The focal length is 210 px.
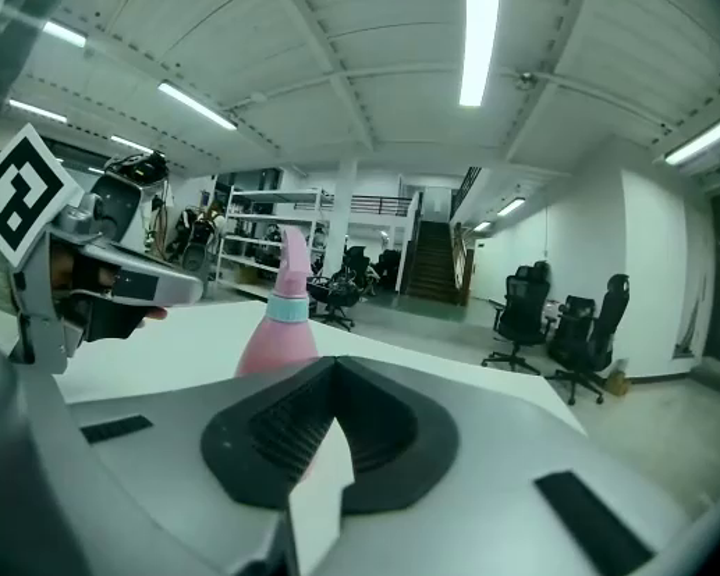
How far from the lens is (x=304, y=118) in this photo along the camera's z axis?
2.24m

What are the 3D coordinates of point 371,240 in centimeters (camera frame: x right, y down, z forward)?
(28.0, -114.3, 496.2)

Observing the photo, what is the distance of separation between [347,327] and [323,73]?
2830 millimetres

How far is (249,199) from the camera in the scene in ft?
10.42

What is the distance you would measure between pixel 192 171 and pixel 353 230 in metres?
4.01

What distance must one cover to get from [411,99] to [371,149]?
1.04 m

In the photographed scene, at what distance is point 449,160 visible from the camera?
2.60 metres

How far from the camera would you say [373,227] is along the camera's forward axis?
492.0 cm

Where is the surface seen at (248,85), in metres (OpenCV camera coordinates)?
(-1.226, -2.302, 1.533)

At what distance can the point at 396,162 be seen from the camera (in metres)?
2.84

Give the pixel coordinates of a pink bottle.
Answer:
(282,322)

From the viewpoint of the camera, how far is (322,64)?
1232mm

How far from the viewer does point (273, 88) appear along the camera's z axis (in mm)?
1633

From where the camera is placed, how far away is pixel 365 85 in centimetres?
162.7

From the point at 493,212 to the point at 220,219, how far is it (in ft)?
17.19

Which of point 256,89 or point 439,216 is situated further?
point 439,216

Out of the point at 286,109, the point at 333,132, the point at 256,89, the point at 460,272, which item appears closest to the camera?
the point at 256,89

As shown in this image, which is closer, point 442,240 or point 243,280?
point 243,280
